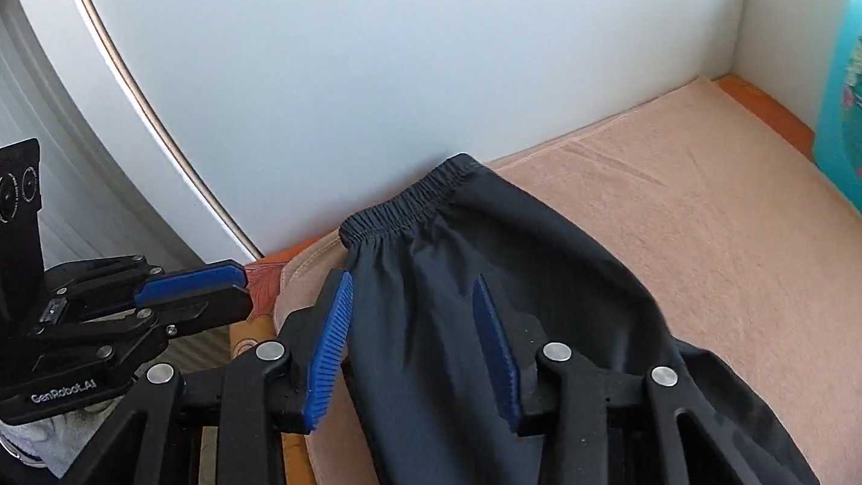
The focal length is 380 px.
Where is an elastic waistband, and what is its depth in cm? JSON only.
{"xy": [428, 195], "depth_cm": 27.2}
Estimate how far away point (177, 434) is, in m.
0.06
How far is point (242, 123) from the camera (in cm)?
22.3
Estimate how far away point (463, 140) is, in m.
0.29
